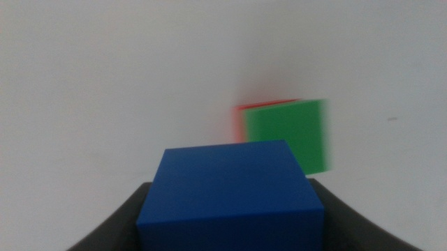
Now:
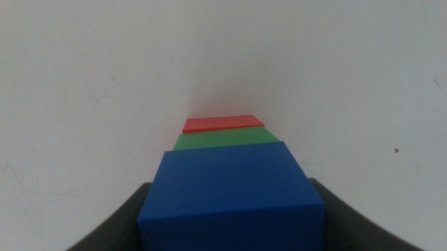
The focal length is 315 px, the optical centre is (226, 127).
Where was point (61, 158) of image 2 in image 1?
[138, 148]
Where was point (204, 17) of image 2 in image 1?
[241, 32]
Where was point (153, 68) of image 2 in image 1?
[206, 73]
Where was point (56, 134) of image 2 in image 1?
[135, 129]
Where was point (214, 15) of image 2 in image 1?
[249, 30]
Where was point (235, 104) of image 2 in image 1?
[269, 95]
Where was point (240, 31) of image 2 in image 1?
[269, 41]
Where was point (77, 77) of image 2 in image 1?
[149, 84]
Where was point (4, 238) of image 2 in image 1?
[93, 218]
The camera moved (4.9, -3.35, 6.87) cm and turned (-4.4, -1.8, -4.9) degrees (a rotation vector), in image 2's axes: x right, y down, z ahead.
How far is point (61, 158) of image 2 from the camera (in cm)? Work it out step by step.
Match in image 1: (138, 148)
Lens distortion: small
With the camera's turn undone = (138, 148) rotated by (4.4, 1.8, 4.9) degrees = (148, 117)
Disparity in x = 148 − 61 = 87 px
Pixels from centre = 148 − 226 = -78 px
Depth = (focal length × move right − pixels from centre × move ahead) / disparity = (315 × 4.9 − (-78) × 6.87) / 87 = (1543.5 − (-535.86)) / 87 = 2079.36 / 87 = 23.9 cm
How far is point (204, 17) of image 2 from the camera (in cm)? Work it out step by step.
Match in image 1: (241, 32)
Lens distortion: small
With the camera's turn undone = (241, 32) rotated by (4.4, 1.8, 4.9) degrees = (261, 7)
Disparity in x = 261 − 204 = 57 px
Pixels from centre = 261 − 226 = 35 px
Depth = (focal length × move right − pixels from centre × move ahead) / disparity = (315 × 4.9 − 35 × 6.87) / 57 = (1543.5 − 240.45) / 57 = 1303.05 / 57 = 22.9 cm
